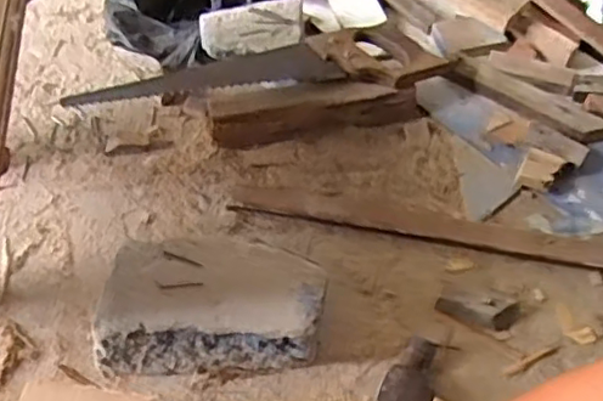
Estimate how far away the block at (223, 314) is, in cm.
69.7
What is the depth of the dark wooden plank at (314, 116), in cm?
85.1
